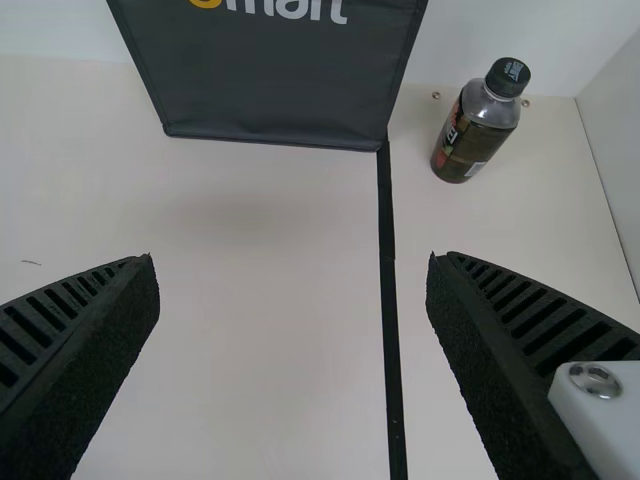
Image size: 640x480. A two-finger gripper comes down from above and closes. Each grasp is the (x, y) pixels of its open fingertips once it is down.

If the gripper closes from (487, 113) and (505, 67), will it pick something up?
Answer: Yes

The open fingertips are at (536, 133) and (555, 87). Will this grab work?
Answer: No

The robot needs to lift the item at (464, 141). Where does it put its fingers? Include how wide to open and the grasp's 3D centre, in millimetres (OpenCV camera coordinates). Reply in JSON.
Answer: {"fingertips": [[460, 78], [534, 113]], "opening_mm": 86, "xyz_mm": [189, -155, 418]}

